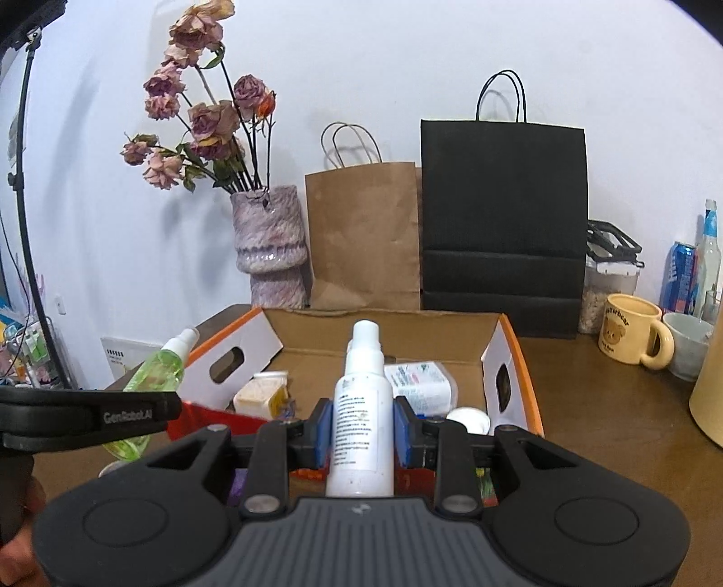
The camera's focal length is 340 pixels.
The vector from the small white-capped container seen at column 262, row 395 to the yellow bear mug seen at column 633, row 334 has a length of 473 millimetres.
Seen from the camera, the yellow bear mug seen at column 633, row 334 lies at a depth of 352 millimetres.
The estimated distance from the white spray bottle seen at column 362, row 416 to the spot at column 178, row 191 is 809 millimetres.
